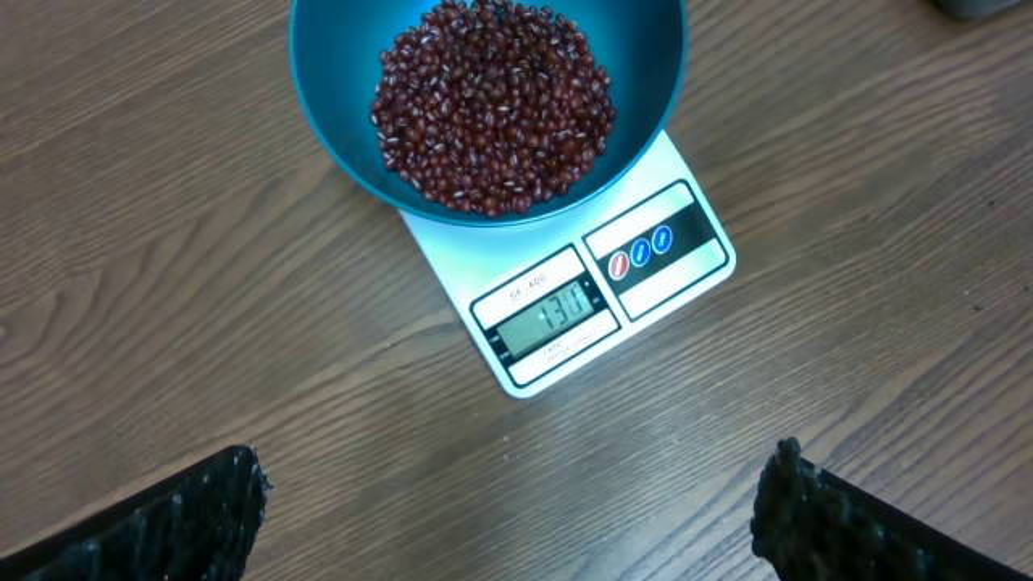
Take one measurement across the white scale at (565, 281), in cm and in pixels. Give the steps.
Physical size: about 15.1 cm
Edge pixels: (458, 310), (692, 176)
Size in pixels = sqrt((692 - 458)^2 + (310 - 176)^2) = 270 px
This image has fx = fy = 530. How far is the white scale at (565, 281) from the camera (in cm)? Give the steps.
Distance = focal length * physical size / size in pixels = 530 * 15.1 / 270 = 29.6 cm
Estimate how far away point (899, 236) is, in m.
0.314
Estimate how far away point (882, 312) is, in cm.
31.0
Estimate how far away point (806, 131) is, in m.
0.320
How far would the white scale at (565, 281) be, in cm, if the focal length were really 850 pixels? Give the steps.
Distance = focal length * physical size / size in pixels = 850 * 15.1 / 270 = 47.5 cm
